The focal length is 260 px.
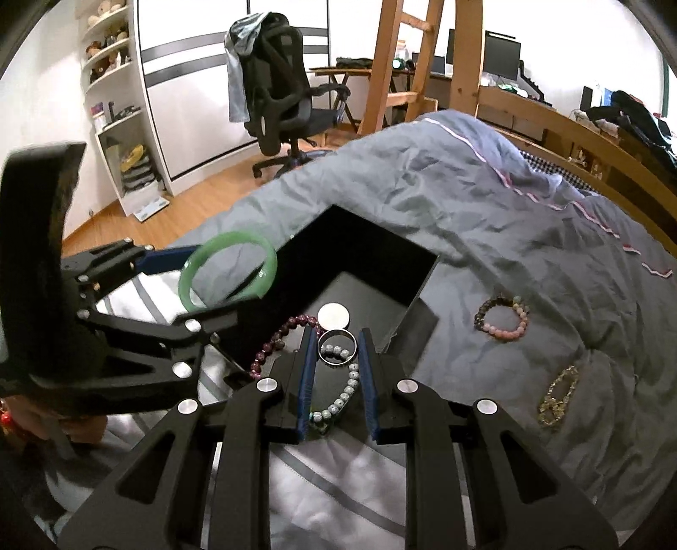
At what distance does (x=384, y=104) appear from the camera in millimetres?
592

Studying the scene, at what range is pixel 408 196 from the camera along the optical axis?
332 mm

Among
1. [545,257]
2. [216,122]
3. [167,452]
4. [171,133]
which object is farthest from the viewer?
[216,122]

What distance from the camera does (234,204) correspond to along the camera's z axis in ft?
1.039

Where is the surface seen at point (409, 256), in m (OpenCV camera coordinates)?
(0.065, -0.016, 0.235)

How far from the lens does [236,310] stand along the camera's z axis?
0.426 feet

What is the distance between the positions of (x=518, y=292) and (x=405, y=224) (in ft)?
0.549

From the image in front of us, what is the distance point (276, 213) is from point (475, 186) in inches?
12.53

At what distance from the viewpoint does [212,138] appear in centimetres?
166.3

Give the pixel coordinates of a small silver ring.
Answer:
[337,347]

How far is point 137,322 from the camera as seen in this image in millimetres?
91

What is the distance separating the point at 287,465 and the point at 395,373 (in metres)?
0.138

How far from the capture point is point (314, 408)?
0.193 metres

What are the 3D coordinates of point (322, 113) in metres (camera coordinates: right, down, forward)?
(-0.097, -0.938, 1.326)

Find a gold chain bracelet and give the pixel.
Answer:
[559,396]

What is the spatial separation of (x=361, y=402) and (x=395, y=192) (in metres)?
0.267

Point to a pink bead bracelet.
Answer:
(504, 317)

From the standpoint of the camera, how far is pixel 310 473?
15.2 cm

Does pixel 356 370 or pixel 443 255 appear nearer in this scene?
pixel 356 370

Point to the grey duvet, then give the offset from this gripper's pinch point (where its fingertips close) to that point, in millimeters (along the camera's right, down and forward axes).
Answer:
(487,212), offset (228, -132, 221)

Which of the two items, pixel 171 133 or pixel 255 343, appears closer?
pixel 255 343
